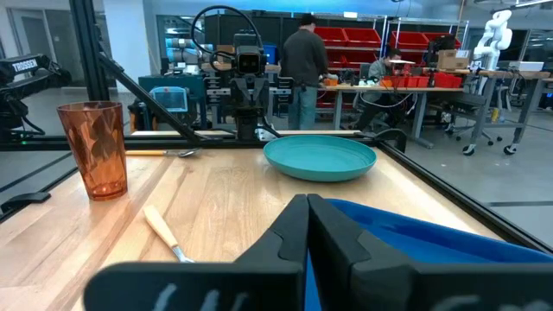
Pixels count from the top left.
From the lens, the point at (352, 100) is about 4.01 meters away.
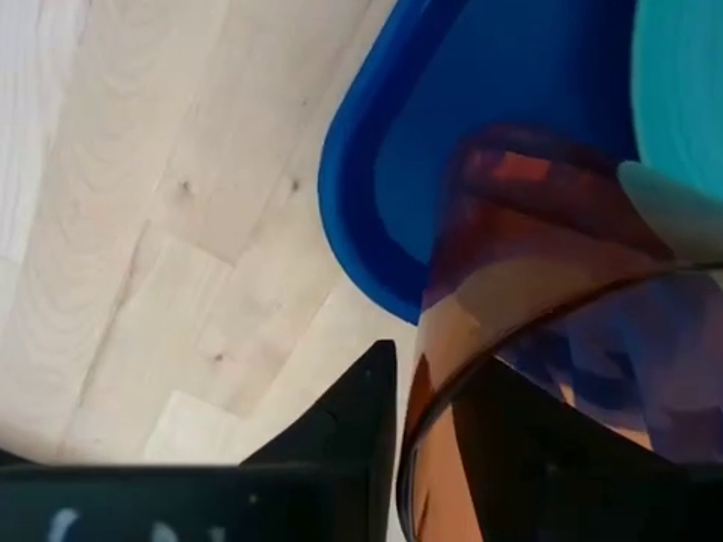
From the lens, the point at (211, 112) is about 0.20 meters away.
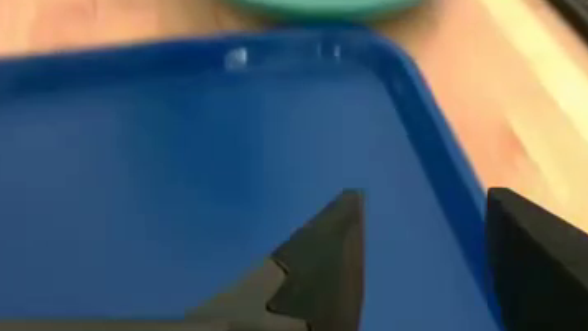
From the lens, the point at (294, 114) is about 0.37 meters away.
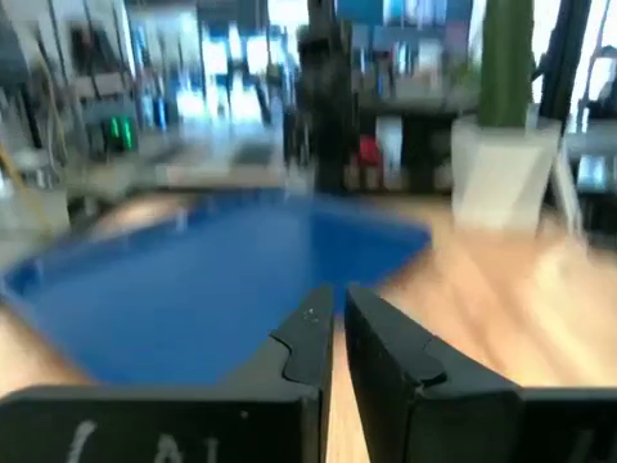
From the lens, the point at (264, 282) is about 0.47 meters away.
